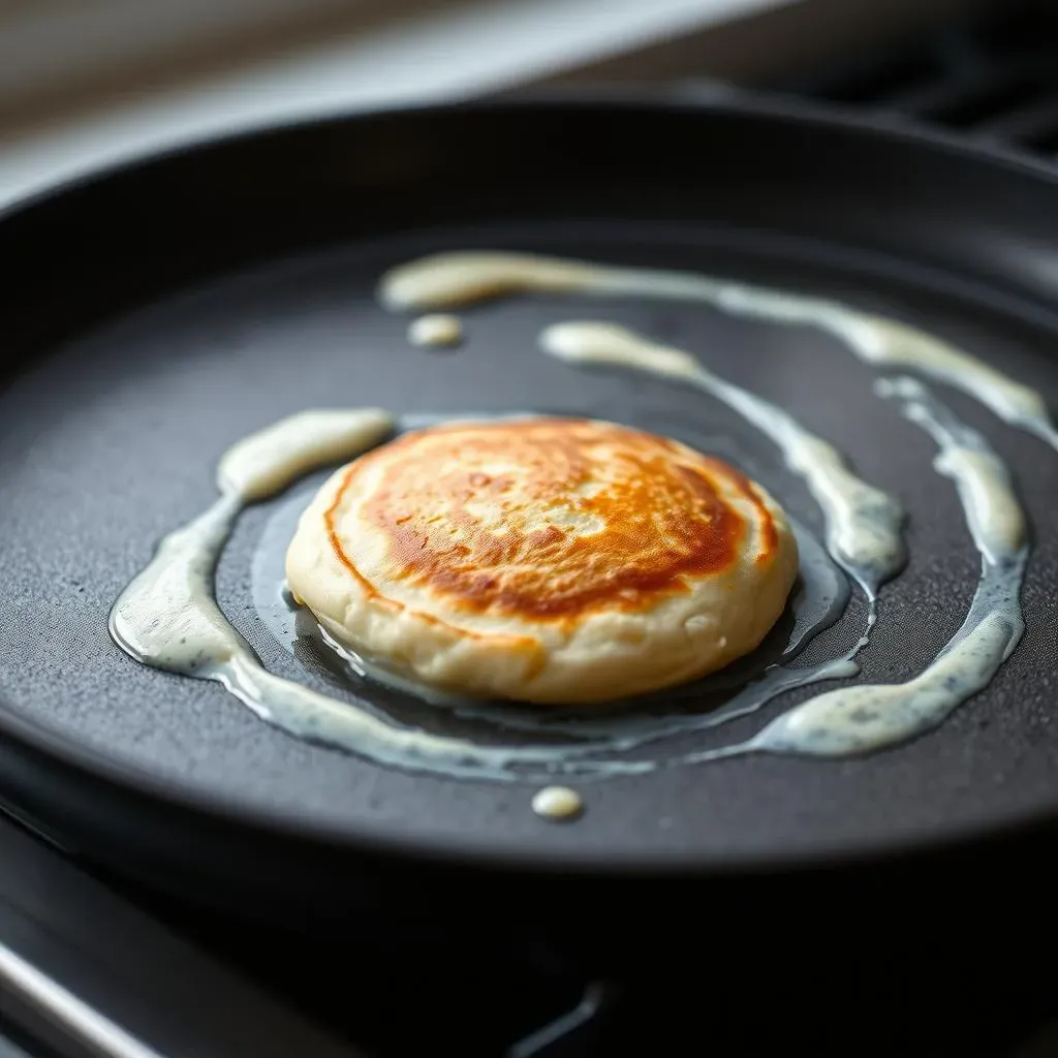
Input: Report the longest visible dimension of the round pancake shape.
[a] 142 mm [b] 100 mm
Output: b
